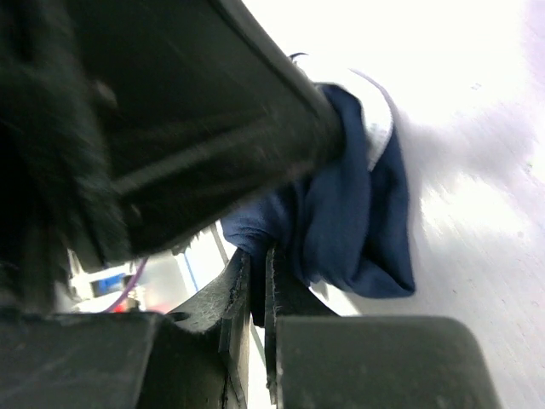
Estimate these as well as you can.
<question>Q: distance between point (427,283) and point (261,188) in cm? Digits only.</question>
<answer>5.7</answer>
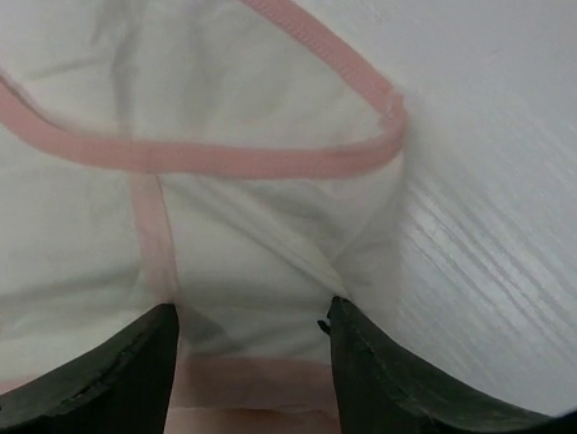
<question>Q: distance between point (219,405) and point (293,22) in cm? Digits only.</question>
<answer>11.5</answer>
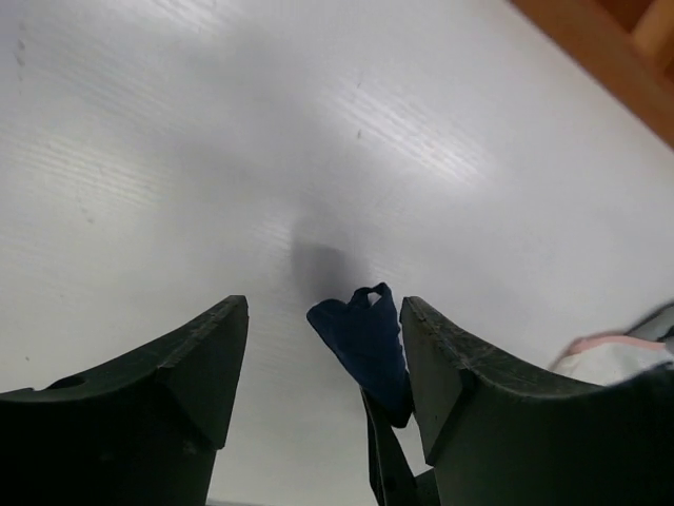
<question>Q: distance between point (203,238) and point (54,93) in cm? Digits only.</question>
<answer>10.9</answer>
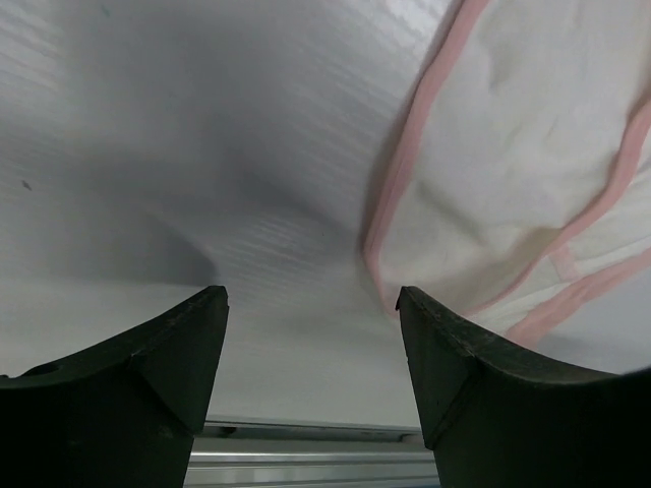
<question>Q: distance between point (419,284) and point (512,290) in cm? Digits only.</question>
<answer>6.1</answer>
